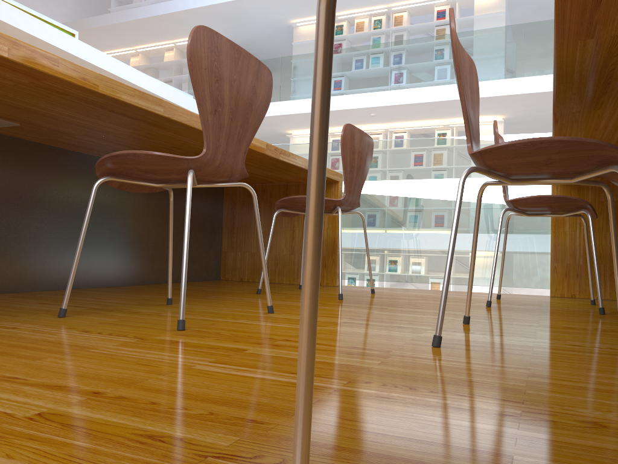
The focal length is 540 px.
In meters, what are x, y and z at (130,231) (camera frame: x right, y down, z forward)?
(-0.82, 0.00, 2.45)

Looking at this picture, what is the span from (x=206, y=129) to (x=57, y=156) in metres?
1.08

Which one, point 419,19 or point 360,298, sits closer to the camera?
point 360,298

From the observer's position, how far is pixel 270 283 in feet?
9.64

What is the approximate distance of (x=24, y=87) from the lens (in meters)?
1.31

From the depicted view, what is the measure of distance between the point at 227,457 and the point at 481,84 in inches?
296

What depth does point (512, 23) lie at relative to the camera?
31.2 ft

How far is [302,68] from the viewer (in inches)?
334

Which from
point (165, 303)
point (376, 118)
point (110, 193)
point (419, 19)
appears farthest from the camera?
point (419, 19)

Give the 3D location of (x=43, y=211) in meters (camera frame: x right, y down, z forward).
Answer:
(-1.01, -0.08, 2.03)

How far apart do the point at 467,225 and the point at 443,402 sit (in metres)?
2.20

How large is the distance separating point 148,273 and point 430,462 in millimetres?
2279

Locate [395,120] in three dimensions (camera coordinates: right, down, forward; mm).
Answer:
(1391, -1789, 8597)

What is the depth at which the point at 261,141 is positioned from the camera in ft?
6.80

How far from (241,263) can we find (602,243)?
6.07 feet

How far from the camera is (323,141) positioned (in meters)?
0.34

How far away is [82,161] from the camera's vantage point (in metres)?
2.19

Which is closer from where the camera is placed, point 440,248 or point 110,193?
point 110,193

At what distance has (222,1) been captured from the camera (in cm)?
903

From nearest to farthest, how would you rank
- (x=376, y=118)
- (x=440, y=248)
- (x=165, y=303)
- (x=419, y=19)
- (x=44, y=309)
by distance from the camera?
(x=44, y=309) < (x=165, y=303) < (x=440, y=248) < (x=376, y=118) < (x=419, y=19)

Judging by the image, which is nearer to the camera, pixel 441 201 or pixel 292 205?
pixel 292 205

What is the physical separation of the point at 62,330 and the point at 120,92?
64 cm

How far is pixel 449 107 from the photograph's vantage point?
7770 mm
